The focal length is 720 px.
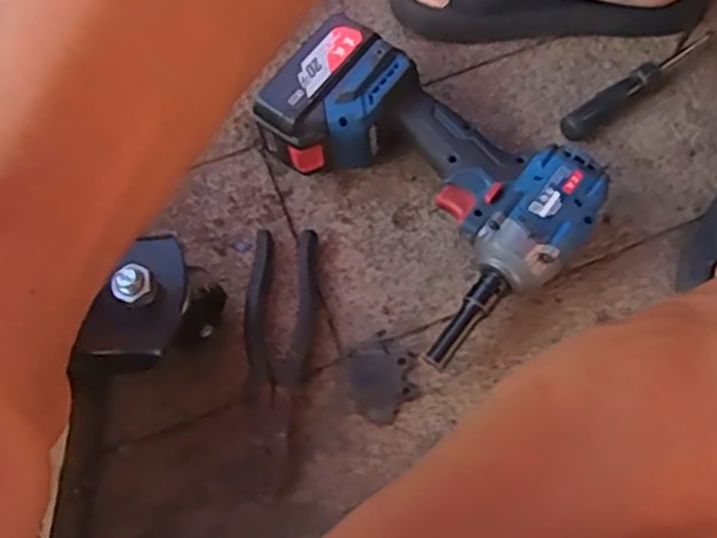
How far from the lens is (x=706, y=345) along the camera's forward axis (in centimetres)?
26.7

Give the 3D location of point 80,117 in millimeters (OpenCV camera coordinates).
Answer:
(-66, -36, 171)

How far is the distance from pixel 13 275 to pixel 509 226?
1.237ft

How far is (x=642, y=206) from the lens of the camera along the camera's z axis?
556 millimetres

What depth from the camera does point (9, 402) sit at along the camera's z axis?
16.0 centimetres

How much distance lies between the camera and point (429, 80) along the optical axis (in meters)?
0.618

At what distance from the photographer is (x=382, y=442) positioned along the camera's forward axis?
0.499m

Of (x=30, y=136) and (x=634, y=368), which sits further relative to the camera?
(x=634, y=368)

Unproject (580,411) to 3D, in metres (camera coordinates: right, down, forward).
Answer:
(0.082, 0.052, 0.265)

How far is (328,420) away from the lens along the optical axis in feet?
1.664

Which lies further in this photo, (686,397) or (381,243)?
(381,243)

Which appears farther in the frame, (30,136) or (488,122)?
(488,122)

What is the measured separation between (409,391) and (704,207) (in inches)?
10.51

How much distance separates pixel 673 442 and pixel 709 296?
2.86 inches

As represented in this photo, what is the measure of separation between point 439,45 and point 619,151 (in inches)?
7.07

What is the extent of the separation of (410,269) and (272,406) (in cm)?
14.6

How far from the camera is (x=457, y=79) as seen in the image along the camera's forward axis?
2.019 ft

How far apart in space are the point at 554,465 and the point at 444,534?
1.80 inches

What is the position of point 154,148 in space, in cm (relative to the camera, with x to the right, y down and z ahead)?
(-5.3, -3.1, 18.8)

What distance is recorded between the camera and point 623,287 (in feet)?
1.745

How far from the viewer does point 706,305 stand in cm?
28.8

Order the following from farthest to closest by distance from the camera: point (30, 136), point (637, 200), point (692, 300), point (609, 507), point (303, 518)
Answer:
point (637, 200), point (303, 518), point (692, 300), point (609, 507), point (30, 136)

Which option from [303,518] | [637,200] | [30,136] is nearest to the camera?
[30,136]
